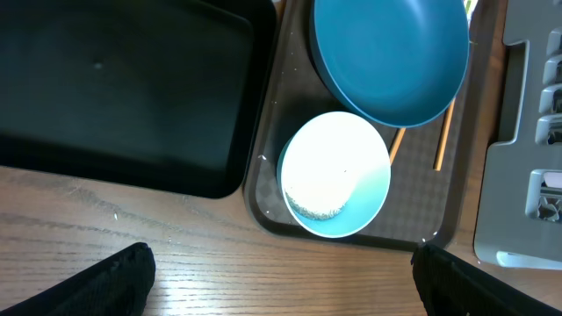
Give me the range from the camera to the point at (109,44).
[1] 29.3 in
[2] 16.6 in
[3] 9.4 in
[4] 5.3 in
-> [3] 9.4 in
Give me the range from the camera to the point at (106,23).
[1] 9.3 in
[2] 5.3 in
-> [1] 9.3 in
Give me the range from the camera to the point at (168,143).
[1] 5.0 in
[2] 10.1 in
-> [2] 10.1 in
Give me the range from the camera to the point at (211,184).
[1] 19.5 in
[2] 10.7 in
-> [2] 10.7 in
